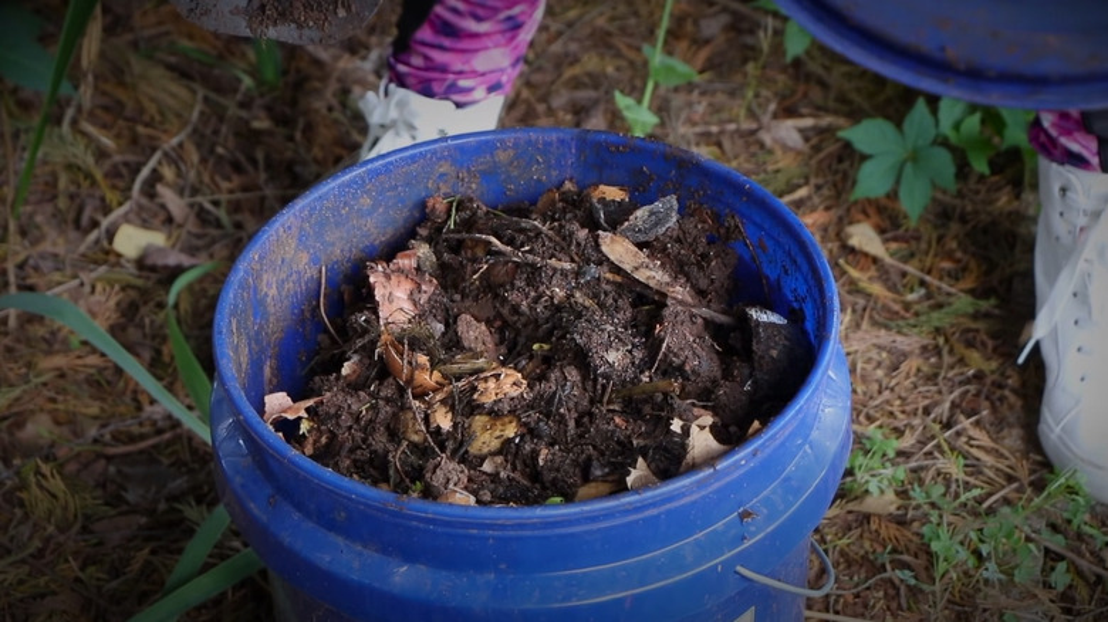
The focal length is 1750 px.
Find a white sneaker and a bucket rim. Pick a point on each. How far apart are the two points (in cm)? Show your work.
White sneaker: at (419, 118), depth ≈ 117.8 cm
Bucket rim: at (529, 511), depth ≈ 77.9 cm
Gap across the image ≈ 23.3 cm
Depth gap = 117.8 − 77.9 = 39.9 cm
Straight-line distance = √(gap across the image² + depth gap²) = √(23.3² + 39.9²) = 46.2 cm
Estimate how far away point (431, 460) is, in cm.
87.3
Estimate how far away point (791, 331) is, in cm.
91.9
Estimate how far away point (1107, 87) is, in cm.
79.5
